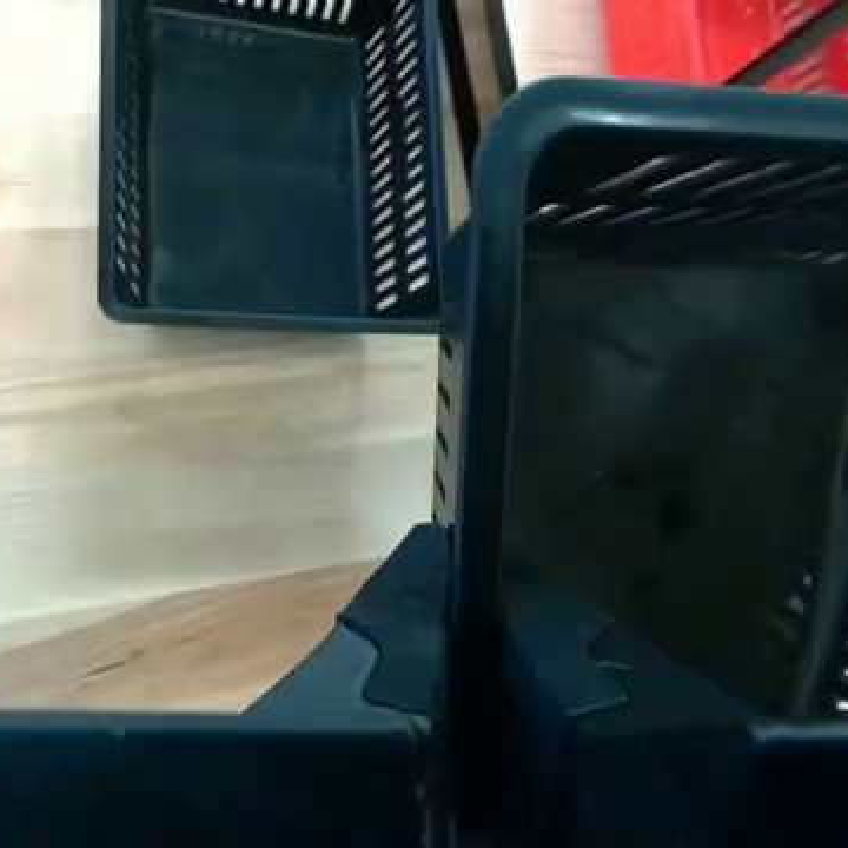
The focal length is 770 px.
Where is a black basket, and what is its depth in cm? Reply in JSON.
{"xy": [272, 116], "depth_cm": 30.7}
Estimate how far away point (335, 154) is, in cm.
31.4
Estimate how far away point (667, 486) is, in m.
0.156
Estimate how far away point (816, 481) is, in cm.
16.0
